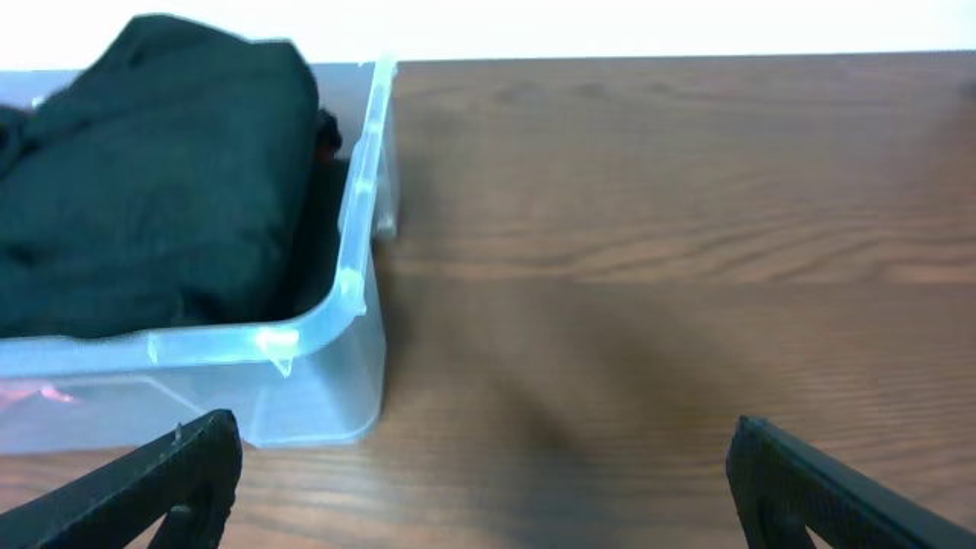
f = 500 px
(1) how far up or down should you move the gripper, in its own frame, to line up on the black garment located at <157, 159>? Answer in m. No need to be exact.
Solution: 0.02 meters up
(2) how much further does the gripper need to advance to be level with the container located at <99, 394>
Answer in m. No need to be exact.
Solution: ~0.11 meters
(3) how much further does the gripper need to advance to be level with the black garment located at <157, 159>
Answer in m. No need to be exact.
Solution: ~0.17 meters
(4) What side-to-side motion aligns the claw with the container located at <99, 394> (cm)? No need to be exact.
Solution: 18 centimeters left
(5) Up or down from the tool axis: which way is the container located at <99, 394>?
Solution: down
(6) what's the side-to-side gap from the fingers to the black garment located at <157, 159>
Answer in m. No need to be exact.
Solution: 0.16 meters left
